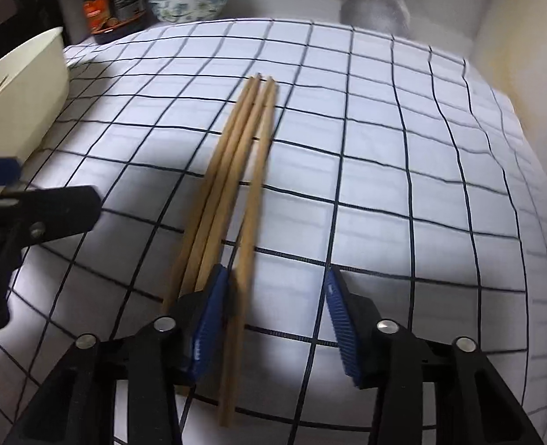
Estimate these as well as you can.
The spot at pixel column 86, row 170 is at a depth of 16.3 cm.
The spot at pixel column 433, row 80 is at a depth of 22.4 cm.
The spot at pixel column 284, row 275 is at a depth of 12.9 cm.
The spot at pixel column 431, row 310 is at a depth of 11.7 cm.
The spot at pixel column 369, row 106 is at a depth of 19.8 cm.
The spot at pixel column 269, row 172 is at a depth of 16.0 cm.
